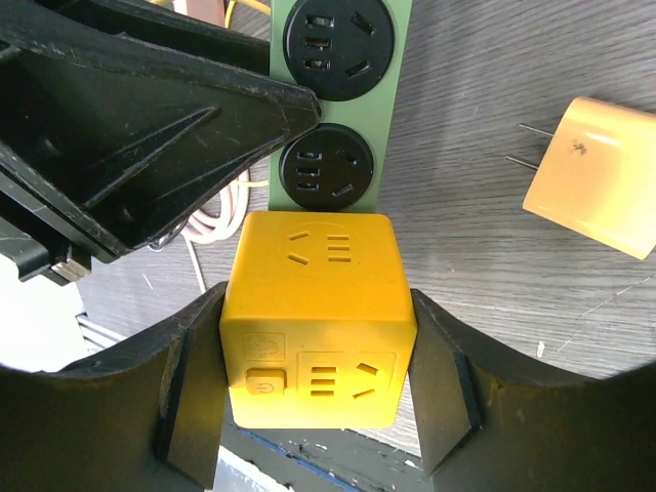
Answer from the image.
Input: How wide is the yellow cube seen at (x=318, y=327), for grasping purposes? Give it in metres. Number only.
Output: 0.056
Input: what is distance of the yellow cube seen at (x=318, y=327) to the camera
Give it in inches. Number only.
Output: 4.6
